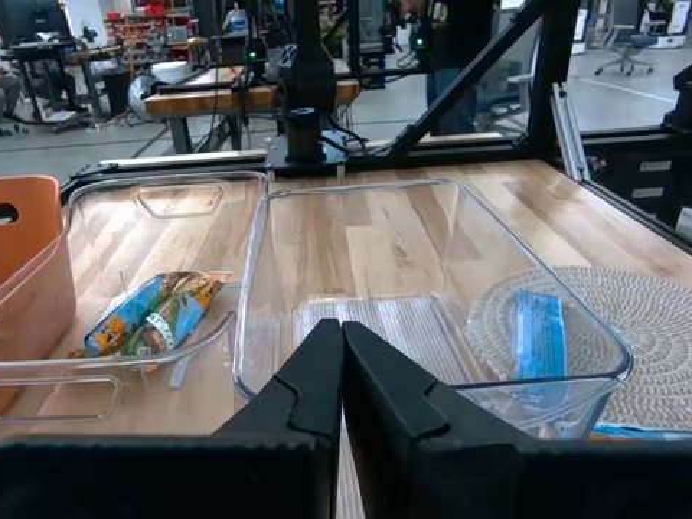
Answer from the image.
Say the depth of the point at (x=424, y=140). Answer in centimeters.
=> 74.2 cm
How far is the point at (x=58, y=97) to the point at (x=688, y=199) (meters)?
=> 3.578 m
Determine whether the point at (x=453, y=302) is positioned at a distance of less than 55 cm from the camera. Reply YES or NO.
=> YES
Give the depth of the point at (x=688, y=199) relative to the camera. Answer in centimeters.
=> 80.4 cm
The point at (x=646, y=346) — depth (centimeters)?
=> 33.6 cm
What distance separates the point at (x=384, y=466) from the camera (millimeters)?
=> 72 mm
